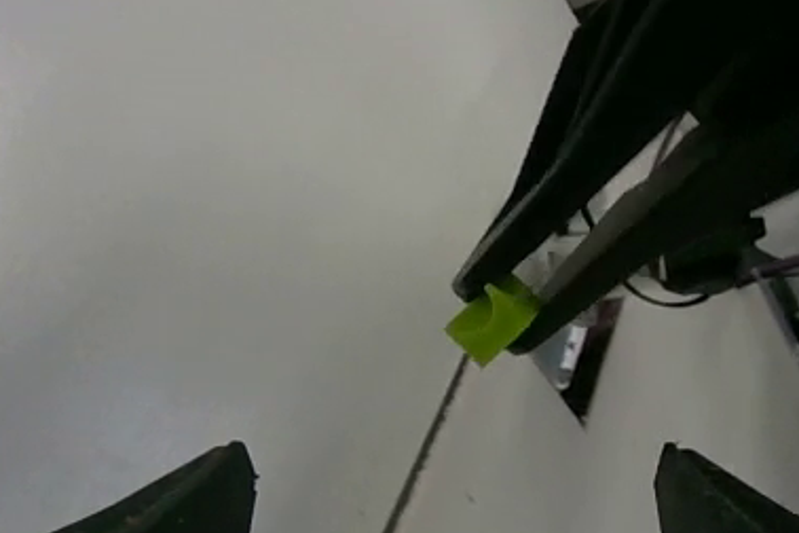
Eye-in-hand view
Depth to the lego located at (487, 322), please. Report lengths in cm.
18.7 cm.
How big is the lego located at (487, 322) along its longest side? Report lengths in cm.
2.1 cm.
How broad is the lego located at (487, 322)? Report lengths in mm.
13 mm.
